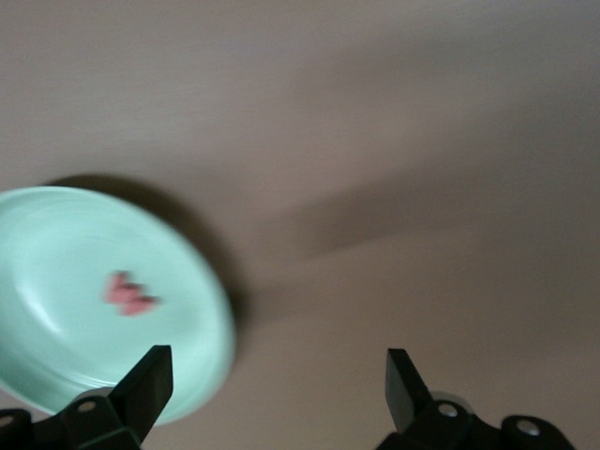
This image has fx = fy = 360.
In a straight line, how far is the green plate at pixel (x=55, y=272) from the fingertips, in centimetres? About 20.3 cm.
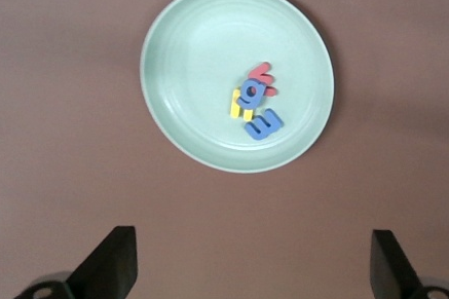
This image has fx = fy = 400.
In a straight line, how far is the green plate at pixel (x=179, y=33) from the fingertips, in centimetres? About 29.4 cm.
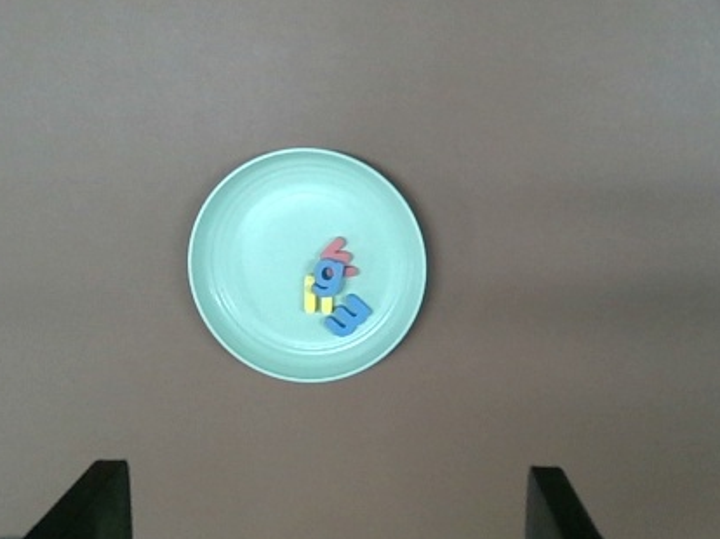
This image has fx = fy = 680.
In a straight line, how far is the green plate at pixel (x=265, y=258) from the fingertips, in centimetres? About 43.2 cm.
